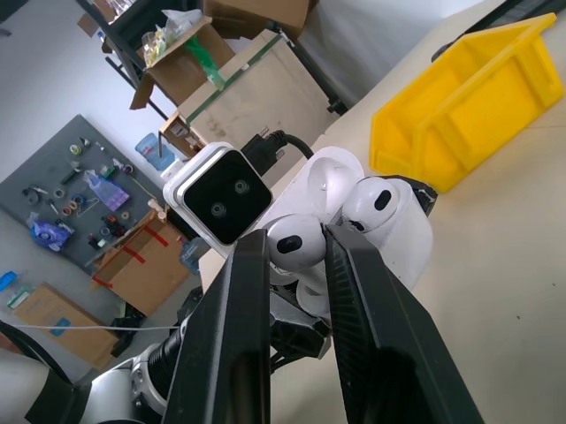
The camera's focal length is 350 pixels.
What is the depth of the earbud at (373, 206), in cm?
11.7
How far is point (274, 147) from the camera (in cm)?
21.5
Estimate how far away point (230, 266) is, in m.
0.075
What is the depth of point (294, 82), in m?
1.074
